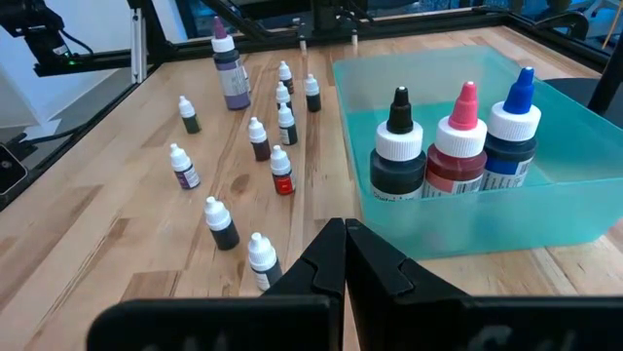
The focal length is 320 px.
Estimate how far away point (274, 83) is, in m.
0.519
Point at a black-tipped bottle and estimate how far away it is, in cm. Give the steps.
Pixel: (396, 156)
Endpoints: (376, 144), (421, 144)
Apparent size = 421 - 376 = 45 px
Physical size ≈ 2.6 cm
Depth = focal length × physical size / apparent size = 320 × 2.6 / 45 = 18.5 cm
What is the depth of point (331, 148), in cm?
35.2
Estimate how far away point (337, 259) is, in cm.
7.4
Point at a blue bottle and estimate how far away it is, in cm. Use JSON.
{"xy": [516, 115], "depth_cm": 18.8}
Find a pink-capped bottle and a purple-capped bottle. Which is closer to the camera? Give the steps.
Pink-capped bottle: pixel (458, 156), depth ≈ 18.1 cm
Purple-capped bottle: pixel (232, 73), depth ≈ 42.0 cm
Compare the depths: 18.1 < 42.0
Answer: pink-capped bottle
